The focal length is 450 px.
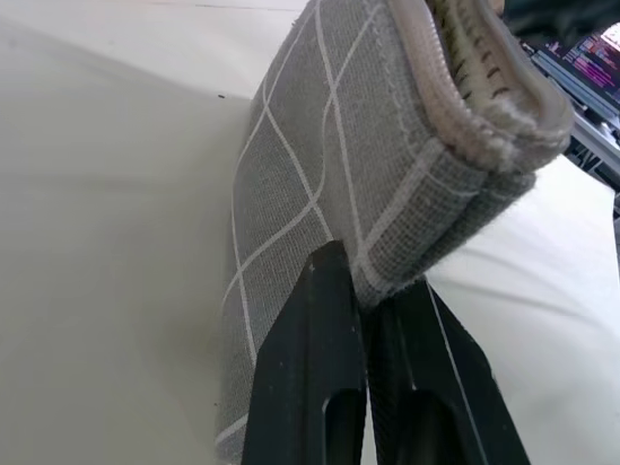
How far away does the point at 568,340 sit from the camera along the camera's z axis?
0.300 m

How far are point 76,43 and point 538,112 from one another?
10.31 inches

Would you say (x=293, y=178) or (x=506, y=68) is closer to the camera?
(x=506, y=68)

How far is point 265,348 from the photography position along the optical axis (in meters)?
0.065

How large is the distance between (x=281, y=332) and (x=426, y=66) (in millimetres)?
47

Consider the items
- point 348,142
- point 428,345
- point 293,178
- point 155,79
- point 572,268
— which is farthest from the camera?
point 572,268

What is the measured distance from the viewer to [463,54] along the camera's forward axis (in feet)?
0.260

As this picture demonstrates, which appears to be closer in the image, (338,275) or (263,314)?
(338,275)

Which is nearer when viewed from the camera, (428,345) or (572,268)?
(428,345)

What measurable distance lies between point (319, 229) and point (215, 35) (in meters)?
0.272

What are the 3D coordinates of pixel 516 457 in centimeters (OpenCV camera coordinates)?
(2.6, 2.9, 5.6)

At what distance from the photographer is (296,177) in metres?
0.129

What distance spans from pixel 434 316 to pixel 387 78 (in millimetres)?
42

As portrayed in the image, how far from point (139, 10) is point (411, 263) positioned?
0.309 m

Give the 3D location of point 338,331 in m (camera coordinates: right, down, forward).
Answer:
(0.004, 0.014, 0.063)

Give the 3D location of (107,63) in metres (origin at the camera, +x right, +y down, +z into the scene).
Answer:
(-0.113, -0.095, 0.249)

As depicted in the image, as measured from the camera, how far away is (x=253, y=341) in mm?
124

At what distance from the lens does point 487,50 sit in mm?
77

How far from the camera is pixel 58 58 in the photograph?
0.234 m

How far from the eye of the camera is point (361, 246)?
71 millimetres

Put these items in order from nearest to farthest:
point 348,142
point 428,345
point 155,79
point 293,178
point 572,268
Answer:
point 428,345
point 348,142
point 293,178
point 155,79
point 572,268

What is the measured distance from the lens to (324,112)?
4.44 inches

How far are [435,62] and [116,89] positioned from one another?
0.709 ft
